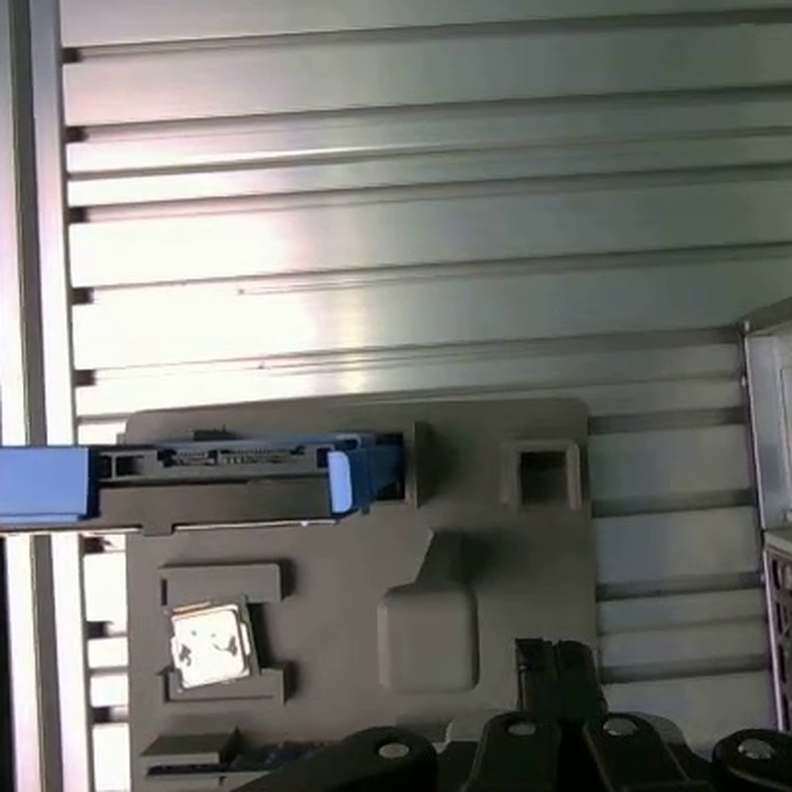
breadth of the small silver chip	36 millimeters
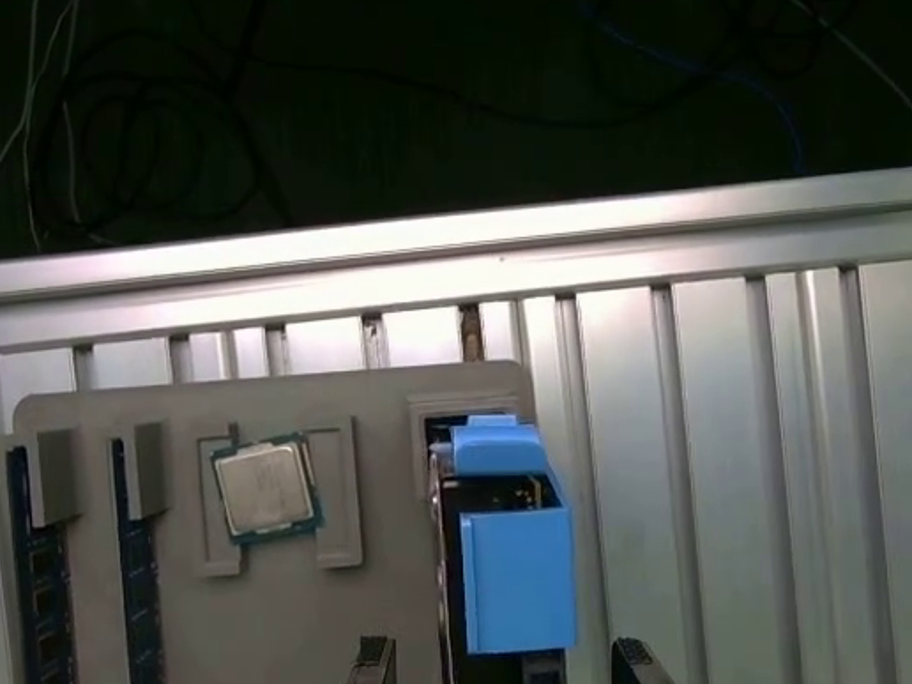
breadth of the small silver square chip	33 millimeters
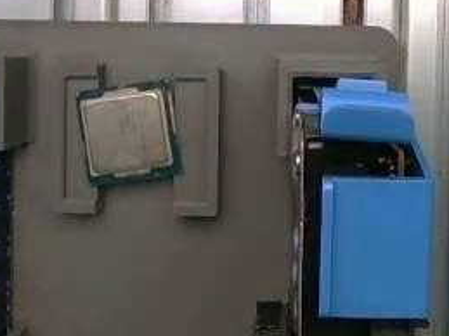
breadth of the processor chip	35 millimeters
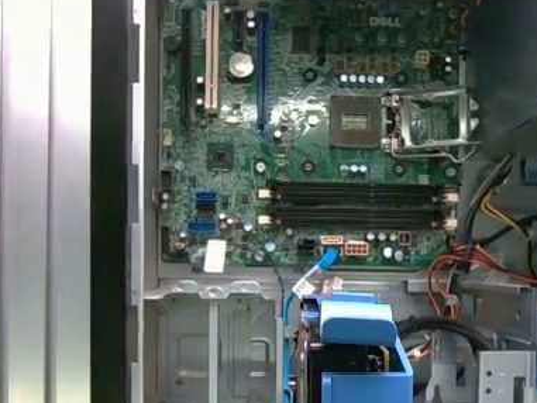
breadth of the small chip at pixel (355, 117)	42 millimeters
